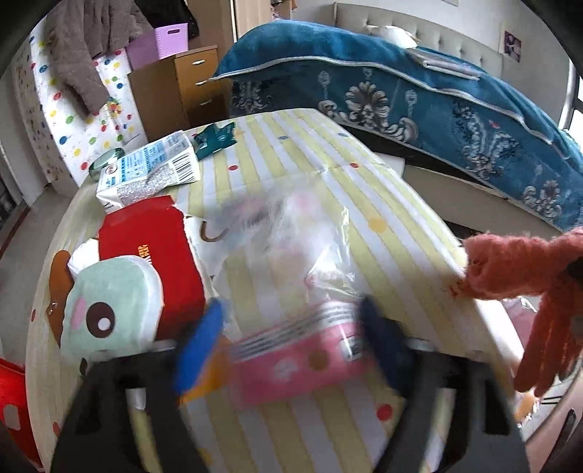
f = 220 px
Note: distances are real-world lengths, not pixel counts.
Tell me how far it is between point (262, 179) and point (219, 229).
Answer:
~67 mm
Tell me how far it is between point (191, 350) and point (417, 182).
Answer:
~591 mm
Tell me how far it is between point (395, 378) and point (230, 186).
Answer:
~187 mm
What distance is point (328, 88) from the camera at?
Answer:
~376 mm
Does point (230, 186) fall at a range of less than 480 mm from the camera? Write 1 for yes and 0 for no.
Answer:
1
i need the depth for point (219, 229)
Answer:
~159 mm
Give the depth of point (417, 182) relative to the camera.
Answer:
~494 mm
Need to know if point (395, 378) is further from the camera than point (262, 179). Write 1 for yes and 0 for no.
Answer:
0
